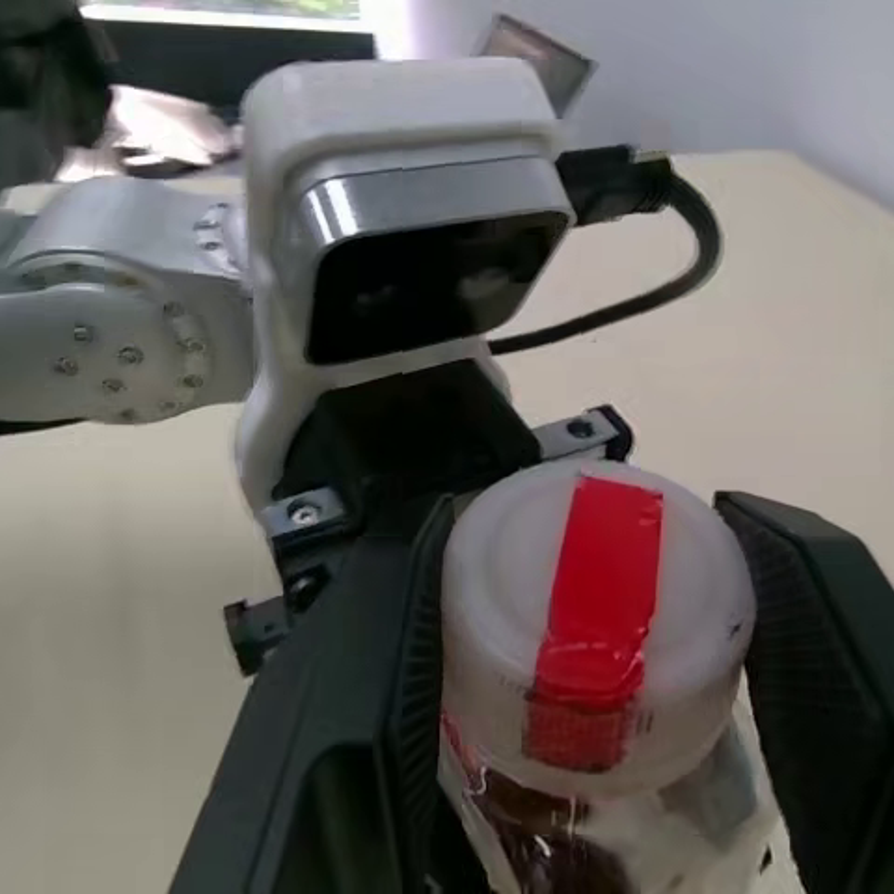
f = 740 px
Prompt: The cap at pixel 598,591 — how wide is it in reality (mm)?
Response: 35 millimetres

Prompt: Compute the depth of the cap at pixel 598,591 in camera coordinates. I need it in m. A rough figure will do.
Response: 0.08 metres

